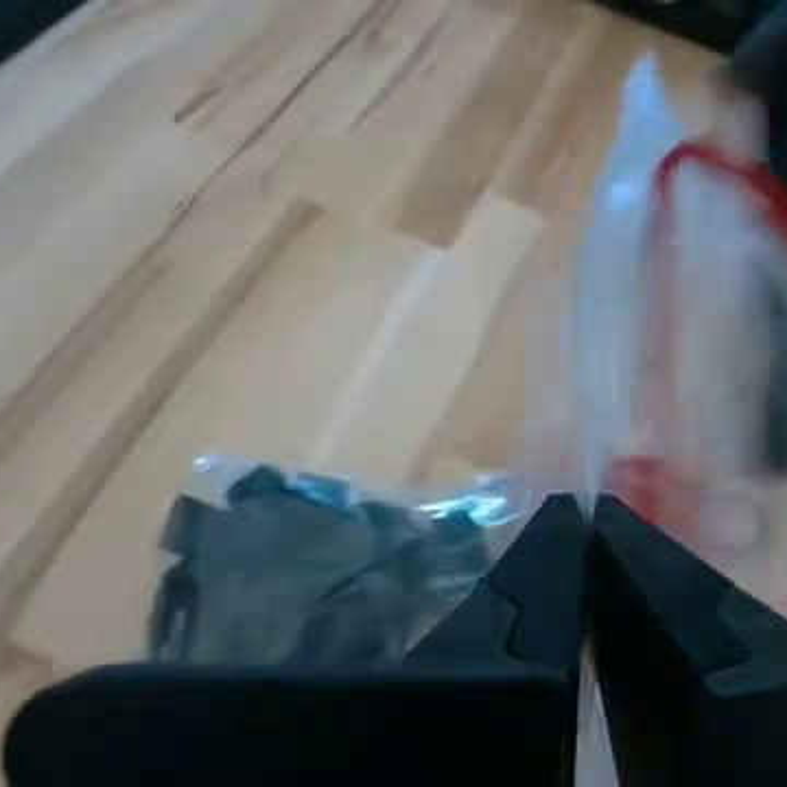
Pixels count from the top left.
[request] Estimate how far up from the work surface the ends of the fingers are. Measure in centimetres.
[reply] 18.9 cm.
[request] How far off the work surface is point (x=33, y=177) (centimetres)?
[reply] 0.0 cm.
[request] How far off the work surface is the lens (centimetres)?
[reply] 29.0 cm.
